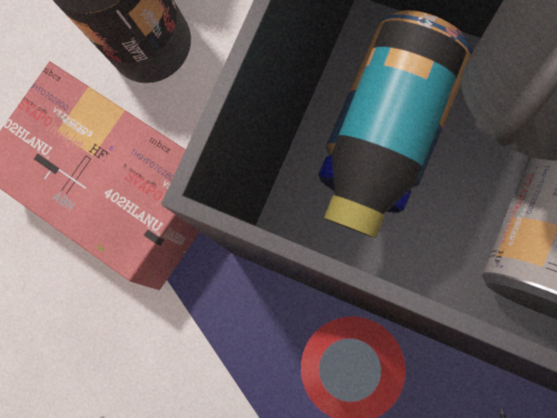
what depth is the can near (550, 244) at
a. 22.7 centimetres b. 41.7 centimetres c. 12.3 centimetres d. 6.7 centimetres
b
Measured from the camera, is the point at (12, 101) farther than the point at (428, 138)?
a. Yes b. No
a
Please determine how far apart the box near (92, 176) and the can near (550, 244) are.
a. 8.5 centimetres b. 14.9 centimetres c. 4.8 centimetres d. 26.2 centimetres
d
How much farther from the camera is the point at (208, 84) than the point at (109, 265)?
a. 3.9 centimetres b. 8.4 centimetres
b
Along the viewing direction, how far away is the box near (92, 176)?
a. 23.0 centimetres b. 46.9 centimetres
b
